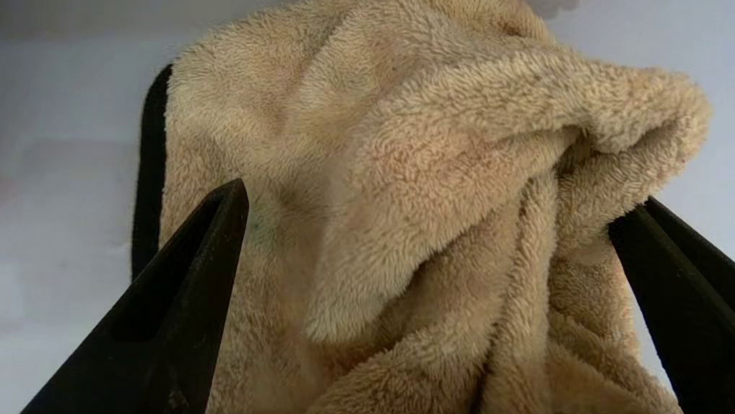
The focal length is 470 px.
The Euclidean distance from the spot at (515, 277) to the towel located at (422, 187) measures 2.6 centimeters.
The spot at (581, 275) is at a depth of 10.7 centimeters.
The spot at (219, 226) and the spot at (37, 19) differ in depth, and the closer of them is the spot at (219, 226).
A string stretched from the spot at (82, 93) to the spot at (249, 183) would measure 5.9 centimeters.
